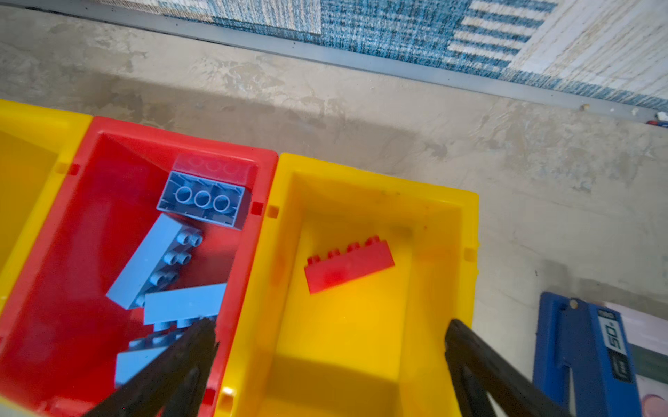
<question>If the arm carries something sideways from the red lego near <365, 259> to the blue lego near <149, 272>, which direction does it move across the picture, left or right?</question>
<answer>left</answer>
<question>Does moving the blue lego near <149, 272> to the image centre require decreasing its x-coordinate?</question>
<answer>no</answer>
